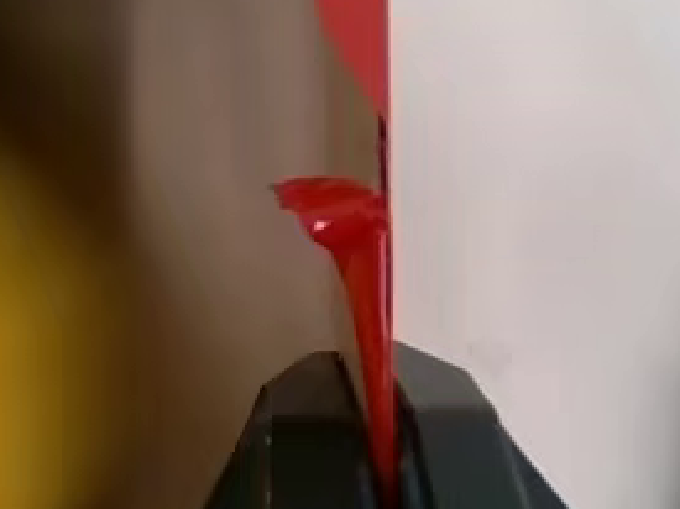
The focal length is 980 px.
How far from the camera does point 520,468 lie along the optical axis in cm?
7.1

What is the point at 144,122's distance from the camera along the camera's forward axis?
15.7 centimetres

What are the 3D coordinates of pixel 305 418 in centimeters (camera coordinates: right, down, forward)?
(-0.3, 1.2, 7.2)

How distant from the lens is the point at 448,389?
78 mm

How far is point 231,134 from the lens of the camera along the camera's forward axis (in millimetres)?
155

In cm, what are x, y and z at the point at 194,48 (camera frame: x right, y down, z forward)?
(-2.4, -3.3, 15.7)

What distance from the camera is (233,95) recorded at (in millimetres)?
156

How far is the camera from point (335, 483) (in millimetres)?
66

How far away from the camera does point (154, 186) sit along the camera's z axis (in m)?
0.155

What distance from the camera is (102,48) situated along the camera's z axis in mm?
159

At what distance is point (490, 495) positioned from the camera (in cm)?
6.7
